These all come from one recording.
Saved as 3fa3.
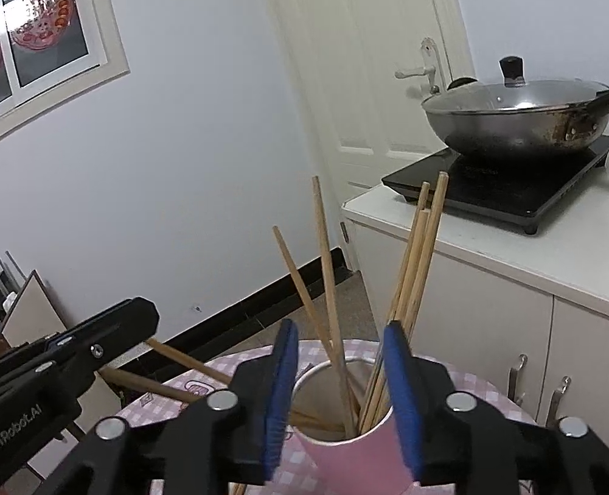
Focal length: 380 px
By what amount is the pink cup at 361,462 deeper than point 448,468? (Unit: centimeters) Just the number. 15.9
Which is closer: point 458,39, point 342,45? point 458,39
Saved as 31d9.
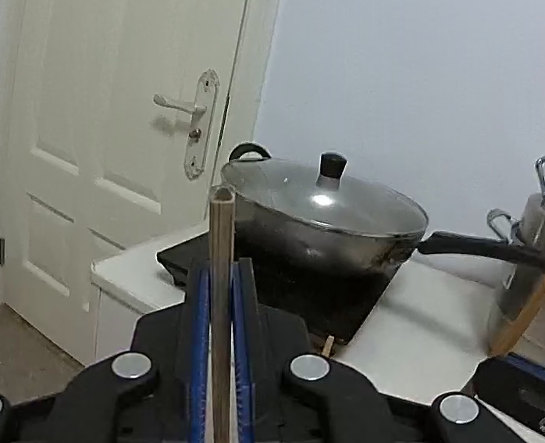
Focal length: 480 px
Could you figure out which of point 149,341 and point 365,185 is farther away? point 365,185
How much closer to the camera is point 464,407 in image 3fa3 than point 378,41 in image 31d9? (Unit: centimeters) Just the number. 79.7
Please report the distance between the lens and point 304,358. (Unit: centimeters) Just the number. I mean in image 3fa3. 45.0
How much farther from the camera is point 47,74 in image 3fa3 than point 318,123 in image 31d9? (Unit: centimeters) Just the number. 25.2
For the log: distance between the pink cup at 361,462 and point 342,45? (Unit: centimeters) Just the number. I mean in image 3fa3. 129.8
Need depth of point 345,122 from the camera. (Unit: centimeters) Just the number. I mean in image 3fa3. 141.9
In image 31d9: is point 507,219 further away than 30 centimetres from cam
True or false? True.
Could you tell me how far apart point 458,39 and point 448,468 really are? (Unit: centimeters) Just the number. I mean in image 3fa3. 96.2
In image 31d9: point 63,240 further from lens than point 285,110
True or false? True.
